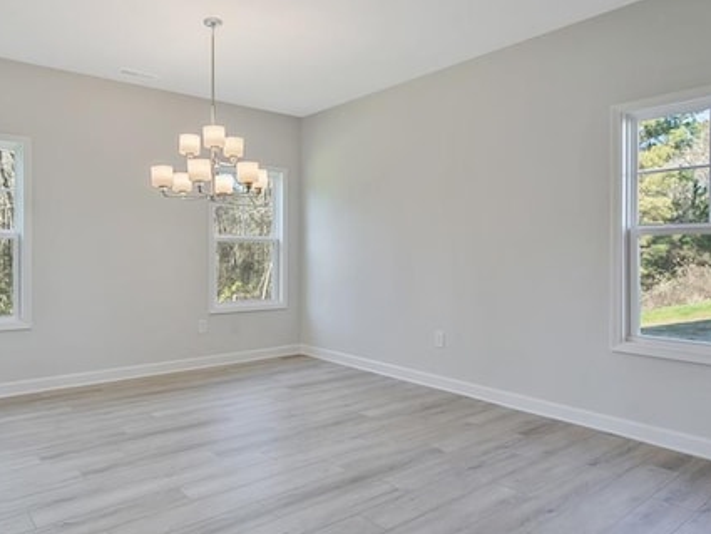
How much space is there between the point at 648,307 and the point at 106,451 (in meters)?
3.55

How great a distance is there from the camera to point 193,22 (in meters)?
3.68

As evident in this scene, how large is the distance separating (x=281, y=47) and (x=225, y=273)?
248 centimetres

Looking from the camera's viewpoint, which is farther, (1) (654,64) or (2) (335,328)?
(2) (335,328)

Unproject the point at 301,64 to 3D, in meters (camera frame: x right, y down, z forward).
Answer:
(-0.46, -1.69, 4.57)

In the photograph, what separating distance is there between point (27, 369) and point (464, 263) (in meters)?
3.80

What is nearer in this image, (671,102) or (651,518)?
(651,518)

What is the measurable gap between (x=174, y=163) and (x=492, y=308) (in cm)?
326

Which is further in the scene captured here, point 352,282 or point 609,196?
point 352,282

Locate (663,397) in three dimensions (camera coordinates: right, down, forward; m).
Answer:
(1.90, 0.82, 3.52)

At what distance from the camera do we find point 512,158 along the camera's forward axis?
14.1 ft

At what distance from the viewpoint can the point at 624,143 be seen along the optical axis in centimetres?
374

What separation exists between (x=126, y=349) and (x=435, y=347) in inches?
113

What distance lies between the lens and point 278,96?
5.46m

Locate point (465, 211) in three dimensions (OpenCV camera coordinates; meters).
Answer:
(0.90, -0.46, 4.64)

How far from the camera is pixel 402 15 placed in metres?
3.72

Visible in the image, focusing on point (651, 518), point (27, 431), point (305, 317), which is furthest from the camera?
point (305, 317)

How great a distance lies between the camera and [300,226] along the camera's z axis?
630 cm

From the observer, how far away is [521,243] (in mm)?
4257

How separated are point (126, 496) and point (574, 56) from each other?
397 centimetres

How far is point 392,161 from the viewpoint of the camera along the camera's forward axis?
527cm

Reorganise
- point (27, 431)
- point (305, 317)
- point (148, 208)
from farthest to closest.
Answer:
point (305, 317) → point (148, 208) → point (27, 431)

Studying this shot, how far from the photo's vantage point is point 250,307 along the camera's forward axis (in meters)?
5.85
